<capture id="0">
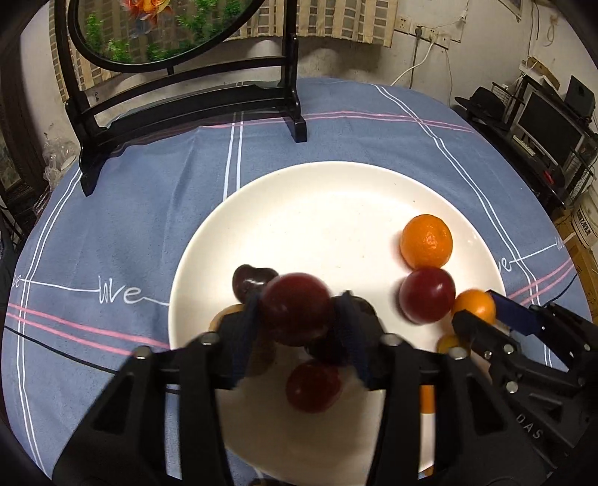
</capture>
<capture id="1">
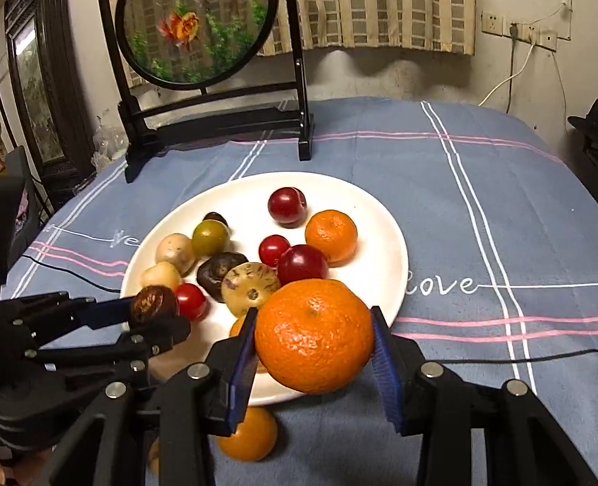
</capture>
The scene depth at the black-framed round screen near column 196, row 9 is 0.338 m.
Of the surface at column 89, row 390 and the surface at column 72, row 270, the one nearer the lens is the surface at column 89, row 390.
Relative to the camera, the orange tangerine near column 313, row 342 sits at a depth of 0.092 m.
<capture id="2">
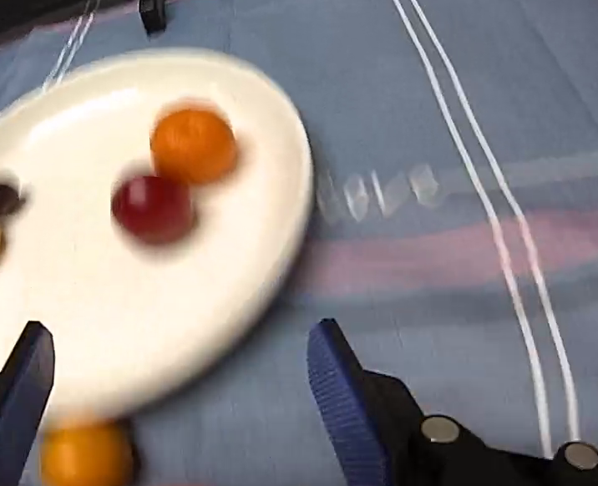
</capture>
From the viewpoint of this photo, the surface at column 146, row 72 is 0.325 m away.
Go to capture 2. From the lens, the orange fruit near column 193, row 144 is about 0.257 m away.
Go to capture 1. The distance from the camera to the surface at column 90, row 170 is 1.230 m.
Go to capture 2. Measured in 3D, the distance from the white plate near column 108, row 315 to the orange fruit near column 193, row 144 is 0.098 m.
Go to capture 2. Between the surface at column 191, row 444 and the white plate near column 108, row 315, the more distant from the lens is the white plate near column 108, row 315.
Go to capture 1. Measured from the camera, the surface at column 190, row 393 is 0.067 m away.
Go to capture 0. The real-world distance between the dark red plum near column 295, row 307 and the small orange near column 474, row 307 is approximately 0.121 m.
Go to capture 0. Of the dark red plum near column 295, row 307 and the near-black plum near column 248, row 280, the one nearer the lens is the dark red plum.
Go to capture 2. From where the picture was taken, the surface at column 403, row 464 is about 0.076 m away.
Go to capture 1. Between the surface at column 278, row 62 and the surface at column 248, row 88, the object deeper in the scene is the surface at column 278, row 62.
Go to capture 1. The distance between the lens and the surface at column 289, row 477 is 0.141 m.
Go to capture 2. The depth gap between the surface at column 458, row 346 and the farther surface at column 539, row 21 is 0.112 m.
